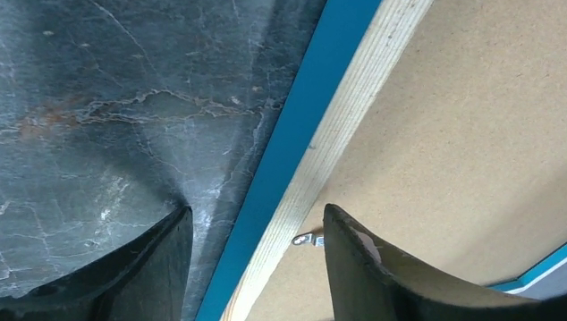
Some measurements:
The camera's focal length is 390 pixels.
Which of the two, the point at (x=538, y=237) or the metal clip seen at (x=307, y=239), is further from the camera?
the point at (x=538, y=237)
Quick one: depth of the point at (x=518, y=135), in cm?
18.1 centimetres
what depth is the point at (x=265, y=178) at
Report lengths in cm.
14.0 centimetres
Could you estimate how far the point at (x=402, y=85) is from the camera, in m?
0.131 metres
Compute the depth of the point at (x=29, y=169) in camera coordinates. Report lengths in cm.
10.7 centimetres
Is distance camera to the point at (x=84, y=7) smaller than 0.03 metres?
nope
